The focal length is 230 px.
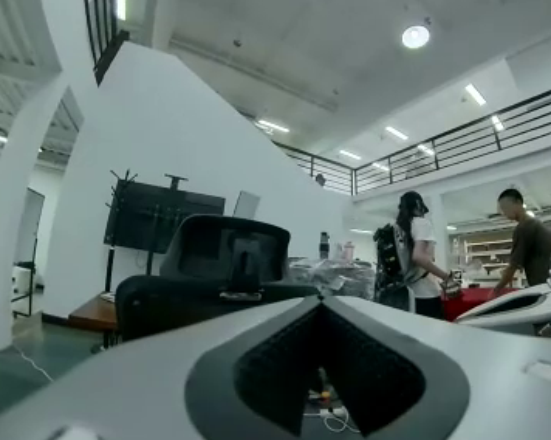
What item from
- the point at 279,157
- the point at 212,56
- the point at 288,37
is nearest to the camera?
the point at 279,157

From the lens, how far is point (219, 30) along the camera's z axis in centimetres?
468.5

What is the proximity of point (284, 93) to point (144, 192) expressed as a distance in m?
5.843

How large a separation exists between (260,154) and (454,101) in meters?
6.152

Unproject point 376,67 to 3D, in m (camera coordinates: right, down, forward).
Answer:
(2.609, -4.060, 4.971)

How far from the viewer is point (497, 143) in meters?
2.836

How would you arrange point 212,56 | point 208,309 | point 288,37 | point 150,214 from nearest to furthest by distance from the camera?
point 208,309 < point 150,214 < point 288,37 < point 212,56

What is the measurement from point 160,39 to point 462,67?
692.6 cm

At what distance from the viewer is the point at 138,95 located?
8.231 feet

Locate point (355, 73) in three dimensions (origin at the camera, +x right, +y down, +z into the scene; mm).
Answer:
(2113, -4049, 5379)

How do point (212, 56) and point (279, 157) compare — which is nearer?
point (279, 157)

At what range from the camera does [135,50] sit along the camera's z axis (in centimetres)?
248.0

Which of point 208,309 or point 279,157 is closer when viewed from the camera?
point 208,309

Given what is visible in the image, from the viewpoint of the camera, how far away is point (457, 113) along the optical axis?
211.70 inches

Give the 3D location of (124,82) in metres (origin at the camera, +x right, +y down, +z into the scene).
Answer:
(-1.963, -1.610, 2.434)

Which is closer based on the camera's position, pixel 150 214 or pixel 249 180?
pixel 150 214

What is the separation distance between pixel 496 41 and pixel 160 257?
277.35 inches

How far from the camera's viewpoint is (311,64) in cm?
539.5

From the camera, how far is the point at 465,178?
3.359 metres

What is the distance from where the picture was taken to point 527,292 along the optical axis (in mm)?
149

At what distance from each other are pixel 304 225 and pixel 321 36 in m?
4.630

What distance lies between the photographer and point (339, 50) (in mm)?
4748

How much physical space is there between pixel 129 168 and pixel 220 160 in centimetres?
108.2
